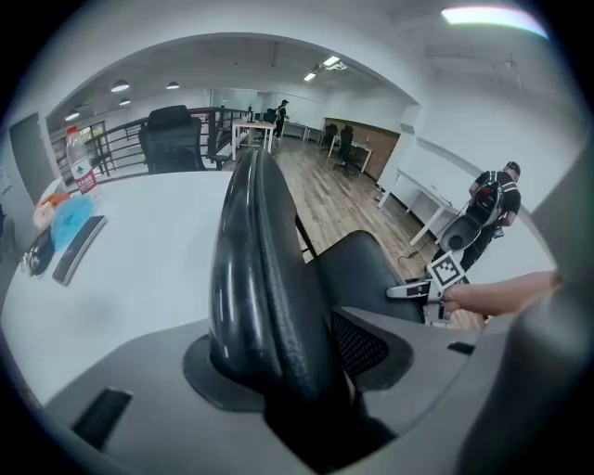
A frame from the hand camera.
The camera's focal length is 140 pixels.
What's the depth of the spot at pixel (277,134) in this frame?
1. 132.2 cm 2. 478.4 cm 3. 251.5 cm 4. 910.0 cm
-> 2.
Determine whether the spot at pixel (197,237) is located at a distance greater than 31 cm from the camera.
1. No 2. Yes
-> 1.
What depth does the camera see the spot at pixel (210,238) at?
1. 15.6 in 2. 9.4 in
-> 2.
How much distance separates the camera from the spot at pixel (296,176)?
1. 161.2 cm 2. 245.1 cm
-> 2.
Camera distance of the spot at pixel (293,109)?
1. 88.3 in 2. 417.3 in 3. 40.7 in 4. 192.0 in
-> 4.
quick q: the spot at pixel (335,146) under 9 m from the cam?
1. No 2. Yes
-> 2.
